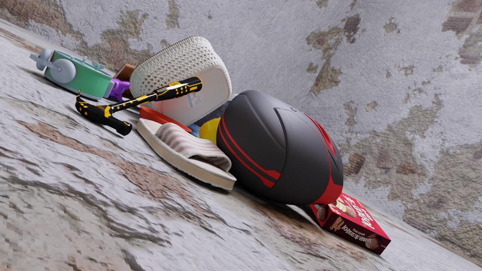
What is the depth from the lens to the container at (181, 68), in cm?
88.6
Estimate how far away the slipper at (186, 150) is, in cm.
58.4
